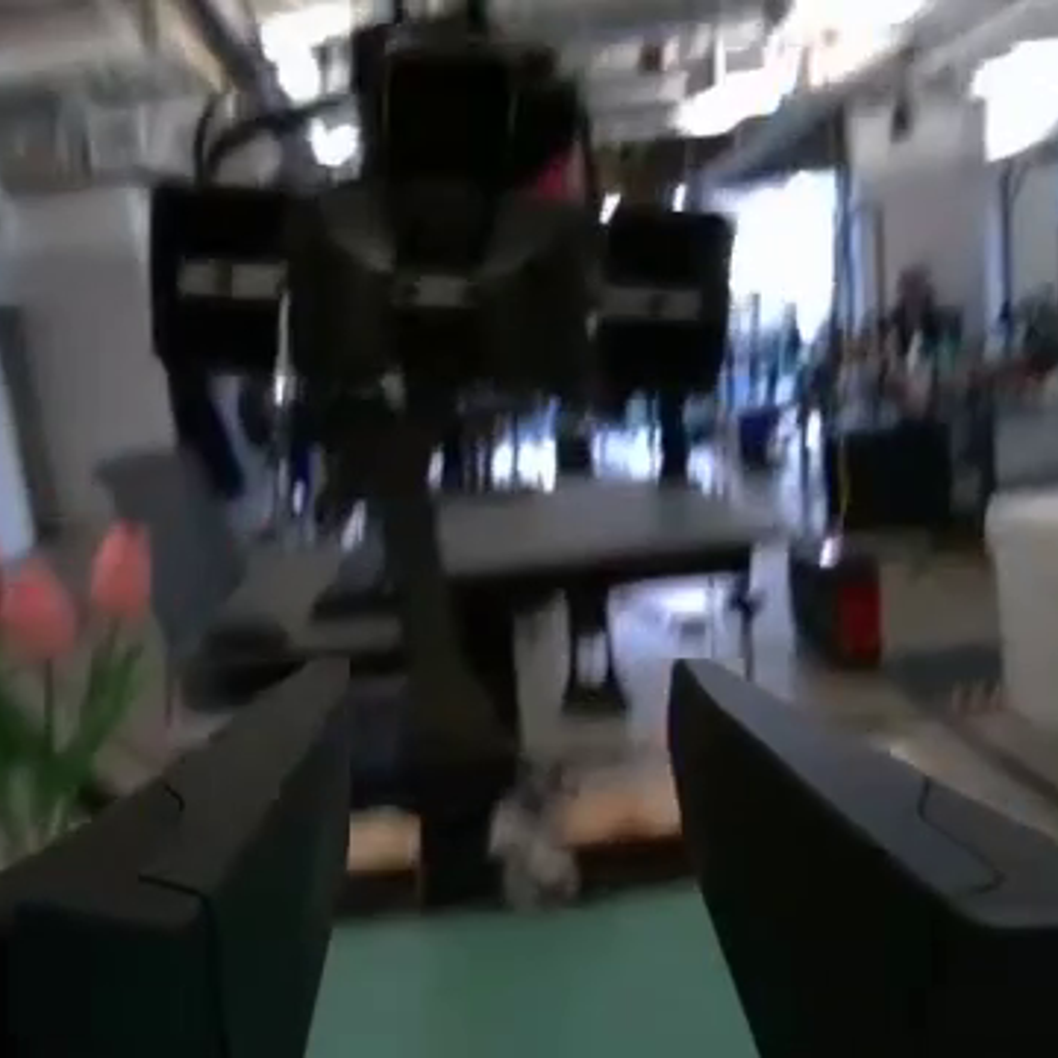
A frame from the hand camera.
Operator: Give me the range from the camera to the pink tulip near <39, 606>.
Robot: Roughly 459 mm.
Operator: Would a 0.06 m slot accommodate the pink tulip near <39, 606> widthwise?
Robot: yes
